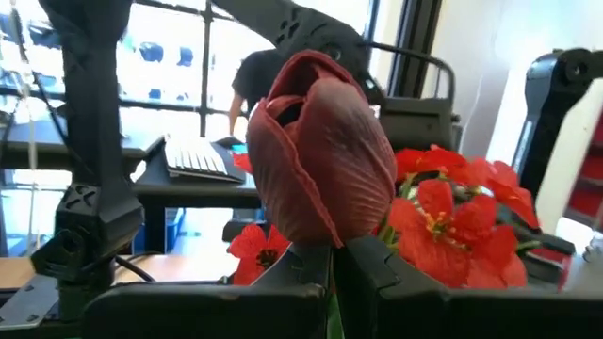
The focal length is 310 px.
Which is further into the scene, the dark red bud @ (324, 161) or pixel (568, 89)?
Pixel (568, 89), by depth.

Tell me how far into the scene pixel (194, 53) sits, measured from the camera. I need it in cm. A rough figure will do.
That's 270 cm.

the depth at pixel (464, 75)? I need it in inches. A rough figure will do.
109 in or so.

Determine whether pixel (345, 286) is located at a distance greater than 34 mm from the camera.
yep

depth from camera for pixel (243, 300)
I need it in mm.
Somewhere near 34 mm.

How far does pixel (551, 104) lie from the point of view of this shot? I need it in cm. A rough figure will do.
Around 43 cm.

